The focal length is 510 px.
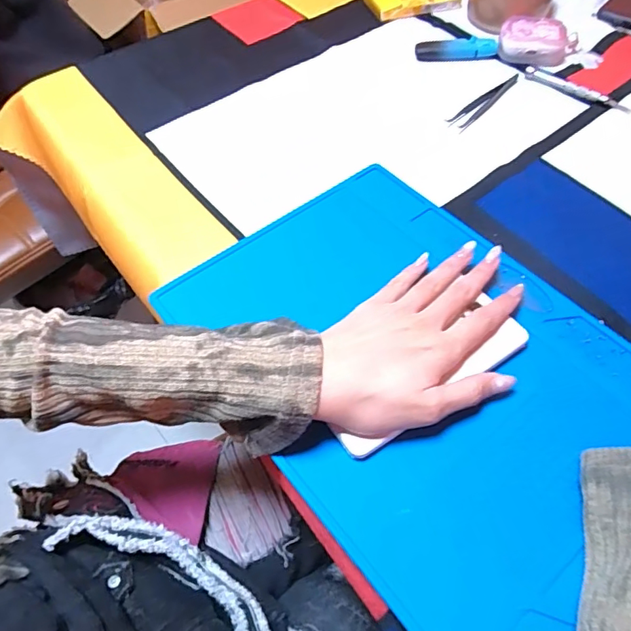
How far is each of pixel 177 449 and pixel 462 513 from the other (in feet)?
0.970

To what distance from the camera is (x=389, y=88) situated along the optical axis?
703 millimetres

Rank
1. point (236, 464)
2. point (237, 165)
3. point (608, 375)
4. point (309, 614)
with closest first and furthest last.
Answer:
point (608, 375), point (309, 614), point (236, 464), point (237, 165)

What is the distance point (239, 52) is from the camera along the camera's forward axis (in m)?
0.554

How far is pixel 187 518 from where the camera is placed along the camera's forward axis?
1.385 ft

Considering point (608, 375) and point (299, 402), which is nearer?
point (299, 402)

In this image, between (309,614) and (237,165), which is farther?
(237,165)

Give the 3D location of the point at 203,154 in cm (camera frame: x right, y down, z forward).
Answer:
(-16.5, -23.6, 73.5)

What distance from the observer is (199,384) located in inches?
10.76

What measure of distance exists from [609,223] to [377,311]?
0.744ft

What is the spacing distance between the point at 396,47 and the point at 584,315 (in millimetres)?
470

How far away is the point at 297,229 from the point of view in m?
0.405

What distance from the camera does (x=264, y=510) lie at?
434 millimetres

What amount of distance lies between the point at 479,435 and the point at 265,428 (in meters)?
0.129

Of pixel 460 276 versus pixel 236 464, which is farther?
pixel 236 464

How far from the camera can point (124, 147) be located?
625 mm

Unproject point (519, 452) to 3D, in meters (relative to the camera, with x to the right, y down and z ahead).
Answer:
(0.119, 0.080, 0.302)

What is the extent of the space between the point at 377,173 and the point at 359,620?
36.3 centimetres

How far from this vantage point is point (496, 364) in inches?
12.68

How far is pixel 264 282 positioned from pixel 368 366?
0.142m

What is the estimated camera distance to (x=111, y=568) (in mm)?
344

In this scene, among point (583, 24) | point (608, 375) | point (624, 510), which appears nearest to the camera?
point (624, 510)

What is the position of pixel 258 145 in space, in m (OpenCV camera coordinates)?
(-0.085, -0.250, 0.740)
